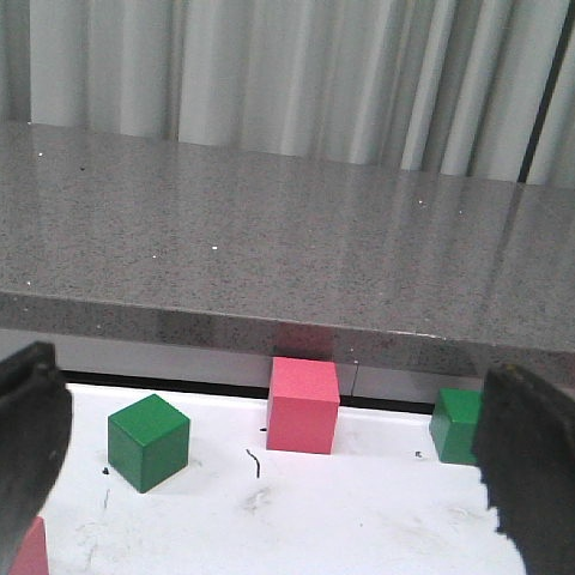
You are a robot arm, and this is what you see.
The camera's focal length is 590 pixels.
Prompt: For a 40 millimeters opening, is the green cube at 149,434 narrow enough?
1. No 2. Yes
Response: 1

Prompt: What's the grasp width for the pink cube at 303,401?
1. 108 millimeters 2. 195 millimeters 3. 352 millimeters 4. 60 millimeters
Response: 4

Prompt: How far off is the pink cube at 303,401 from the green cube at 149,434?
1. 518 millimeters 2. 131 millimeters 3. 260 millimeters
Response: 2

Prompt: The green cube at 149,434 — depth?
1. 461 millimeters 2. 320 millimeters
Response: 1

